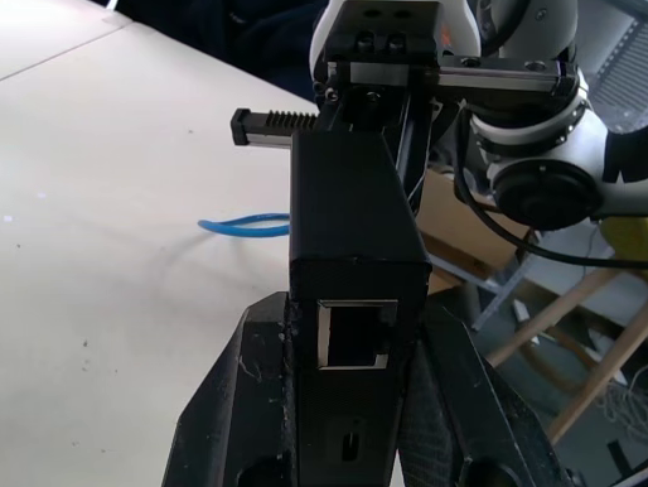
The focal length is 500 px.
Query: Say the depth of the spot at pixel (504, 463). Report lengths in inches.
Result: 2.3
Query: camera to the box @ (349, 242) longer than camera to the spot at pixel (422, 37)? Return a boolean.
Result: false
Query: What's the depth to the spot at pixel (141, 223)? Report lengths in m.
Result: 0.325
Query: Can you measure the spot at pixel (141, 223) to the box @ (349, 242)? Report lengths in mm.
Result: 280
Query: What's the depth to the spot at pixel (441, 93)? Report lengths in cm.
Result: 15.8
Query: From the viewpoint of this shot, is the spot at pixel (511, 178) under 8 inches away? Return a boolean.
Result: false
